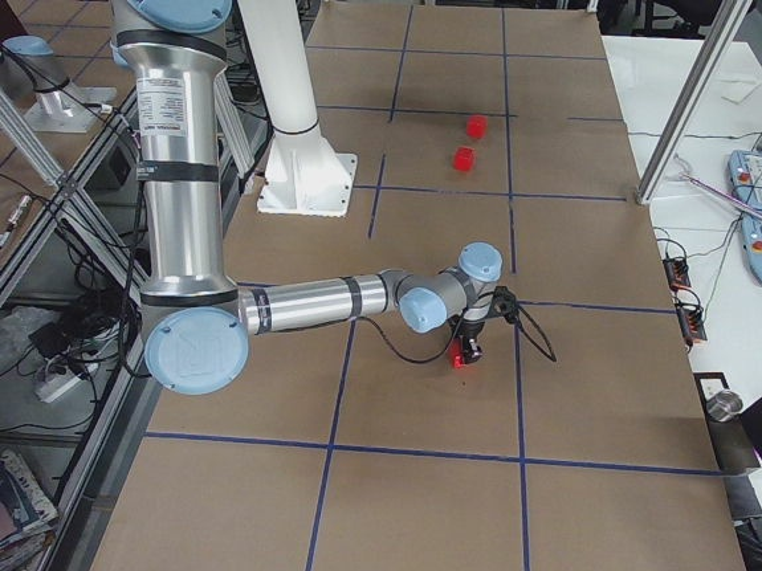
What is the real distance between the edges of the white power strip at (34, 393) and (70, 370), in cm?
14.0
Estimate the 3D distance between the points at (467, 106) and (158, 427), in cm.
138.3
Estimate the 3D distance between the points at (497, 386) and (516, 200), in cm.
61.7
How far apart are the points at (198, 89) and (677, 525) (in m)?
1.064
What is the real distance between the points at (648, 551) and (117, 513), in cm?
101.5
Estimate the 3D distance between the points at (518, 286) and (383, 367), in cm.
41.3
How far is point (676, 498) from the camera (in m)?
0.963
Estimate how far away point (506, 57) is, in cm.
193.2
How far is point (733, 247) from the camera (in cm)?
148.3
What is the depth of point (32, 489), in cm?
159.6
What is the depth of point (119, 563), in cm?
89.8
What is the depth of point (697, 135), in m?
1.796
